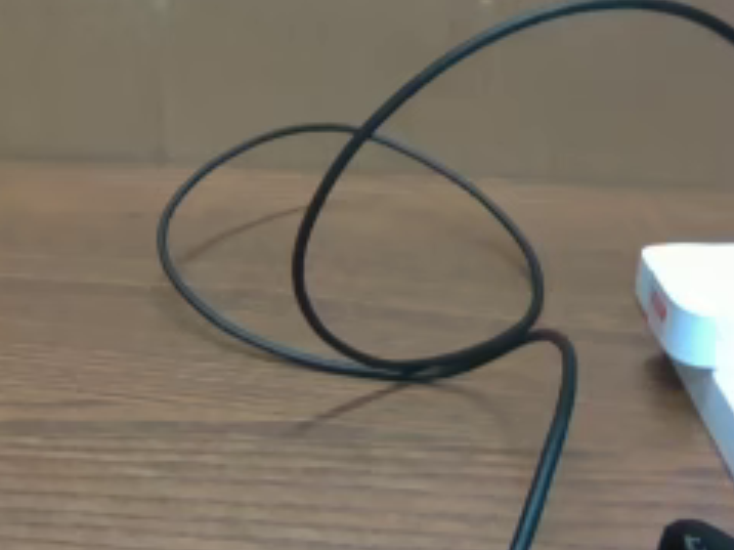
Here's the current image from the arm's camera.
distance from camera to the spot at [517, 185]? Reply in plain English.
Somewhere near 24.4 inches.
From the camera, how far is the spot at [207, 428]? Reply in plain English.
Maybe 15.9 inches.
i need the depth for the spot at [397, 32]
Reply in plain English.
Its depth is about 23.2 inches.
